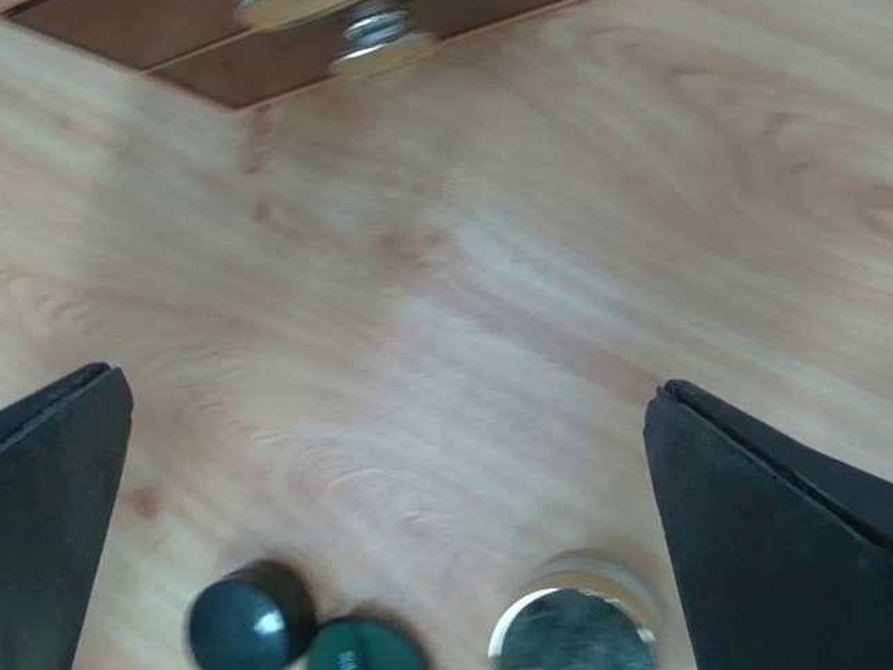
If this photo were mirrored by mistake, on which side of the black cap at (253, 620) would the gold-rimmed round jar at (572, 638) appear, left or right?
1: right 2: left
2
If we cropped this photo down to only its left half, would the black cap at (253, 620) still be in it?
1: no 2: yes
2
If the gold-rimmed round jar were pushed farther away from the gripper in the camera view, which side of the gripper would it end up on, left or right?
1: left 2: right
2
